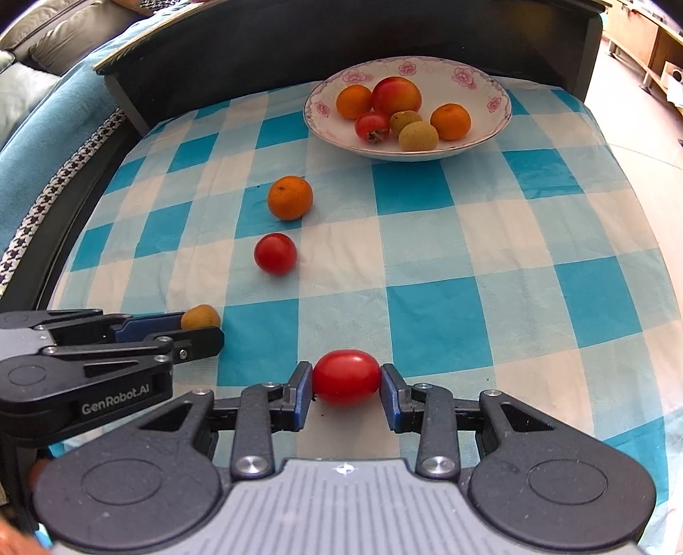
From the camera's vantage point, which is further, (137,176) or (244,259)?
(137,176)

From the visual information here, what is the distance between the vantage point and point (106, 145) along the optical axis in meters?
0.361

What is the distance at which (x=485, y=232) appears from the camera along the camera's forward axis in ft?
0.639

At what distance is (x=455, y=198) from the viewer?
0.695 ft

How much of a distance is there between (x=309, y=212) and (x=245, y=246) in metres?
0.055

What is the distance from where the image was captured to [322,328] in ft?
0.626

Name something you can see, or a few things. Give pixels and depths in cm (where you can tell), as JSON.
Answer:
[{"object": "white floral bowl", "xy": [499, 98], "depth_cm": 21.3}, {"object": "teal sofa", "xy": [39, 137]}, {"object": "red tomato", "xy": [275, 253], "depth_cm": 19.9}, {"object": "dark raised board", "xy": [299, 47], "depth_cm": 27.7}, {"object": "small brown-yellow fruit", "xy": [201, 317], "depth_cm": 18.6}]

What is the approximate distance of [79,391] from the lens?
0.073 metres

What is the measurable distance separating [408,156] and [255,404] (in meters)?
0.179

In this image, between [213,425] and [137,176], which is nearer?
[213,425]

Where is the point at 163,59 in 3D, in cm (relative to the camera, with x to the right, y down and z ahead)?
(-23.4, -30.8, 27.5)

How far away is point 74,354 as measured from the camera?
0.093 metres

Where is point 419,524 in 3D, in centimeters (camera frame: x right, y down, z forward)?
(1.2, 3.7, 4.1)

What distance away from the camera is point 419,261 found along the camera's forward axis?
19.6 centimetres

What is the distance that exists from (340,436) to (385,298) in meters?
0.085

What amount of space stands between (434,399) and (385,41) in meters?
0.355

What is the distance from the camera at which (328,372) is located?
0.439 feet

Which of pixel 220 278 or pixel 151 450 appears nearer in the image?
pixel 151 450
